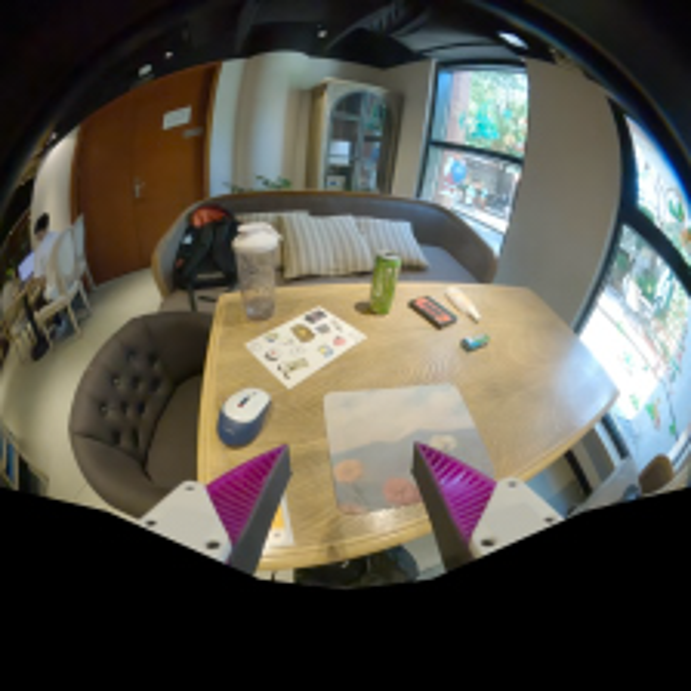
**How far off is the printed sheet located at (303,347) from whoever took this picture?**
It's 54.7 cm away.

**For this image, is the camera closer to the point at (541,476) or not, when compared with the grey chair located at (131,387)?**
No.

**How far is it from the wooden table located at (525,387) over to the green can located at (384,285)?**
About 41.0 cm.

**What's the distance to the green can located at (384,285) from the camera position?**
Roughly 61.1 cm from the viewpoint.

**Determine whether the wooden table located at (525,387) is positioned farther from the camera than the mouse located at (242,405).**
Yes.

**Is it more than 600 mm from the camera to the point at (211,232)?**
Yes.

